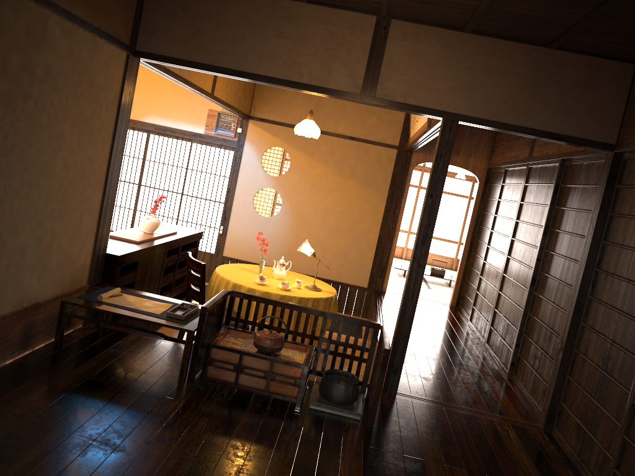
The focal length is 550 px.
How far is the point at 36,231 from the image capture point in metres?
3.24

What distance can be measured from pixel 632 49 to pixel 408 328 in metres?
2.31

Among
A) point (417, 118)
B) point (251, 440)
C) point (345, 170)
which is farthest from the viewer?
point (345, 170)

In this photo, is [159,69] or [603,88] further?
[159,69]

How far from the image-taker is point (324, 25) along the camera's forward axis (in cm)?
383

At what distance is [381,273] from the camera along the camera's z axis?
7801 mm

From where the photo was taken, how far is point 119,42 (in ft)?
12.1

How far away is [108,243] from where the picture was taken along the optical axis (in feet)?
14.9

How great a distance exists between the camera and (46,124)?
311cm

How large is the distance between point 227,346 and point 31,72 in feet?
6.19

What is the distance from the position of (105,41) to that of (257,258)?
4.75m

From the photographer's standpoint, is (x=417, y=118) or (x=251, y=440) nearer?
(x=251, y=440)

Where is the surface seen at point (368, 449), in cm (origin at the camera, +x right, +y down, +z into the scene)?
(28, 127, 309)

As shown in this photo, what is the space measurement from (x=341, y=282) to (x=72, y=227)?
4.74m

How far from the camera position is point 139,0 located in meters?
3.85

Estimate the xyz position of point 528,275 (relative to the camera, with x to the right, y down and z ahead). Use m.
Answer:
(1.92, 0.49, 5.01)

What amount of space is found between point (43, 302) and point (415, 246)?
2.47 m

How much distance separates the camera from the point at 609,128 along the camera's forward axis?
12.2ft

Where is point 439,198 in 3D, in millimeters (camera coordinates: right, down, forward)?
(850, -164, 3834)

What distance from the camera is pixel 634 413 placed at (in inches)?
113

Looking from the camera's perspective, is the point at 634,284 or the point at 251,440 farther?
the point at 634,284

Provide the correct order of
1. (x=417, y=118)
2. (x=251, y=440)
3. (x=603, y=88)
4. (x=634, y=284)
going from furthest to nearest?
1. (x=417, y=118)
2. (x=603, y=88)
3. (x=634, y=284)
4. (x=251, y=440)

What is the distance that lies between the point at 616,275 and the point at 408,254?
28.0ft
